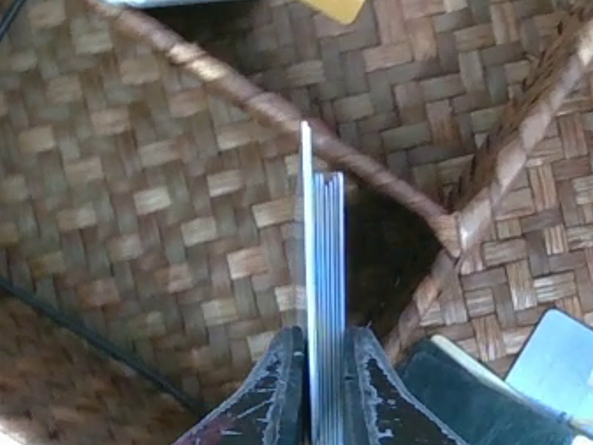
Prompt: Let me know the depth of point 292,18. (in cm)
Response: 24.5

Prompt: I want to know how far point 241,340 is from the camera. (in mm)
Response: 247

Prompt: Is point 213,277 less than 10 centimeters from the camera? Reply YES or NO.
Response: NO

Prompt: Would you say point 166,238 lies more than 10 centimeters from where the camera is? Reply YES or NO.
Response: YES

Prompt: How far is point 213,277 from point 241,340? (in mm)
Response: 22

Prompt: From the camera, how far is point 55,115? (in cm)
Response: 25.1

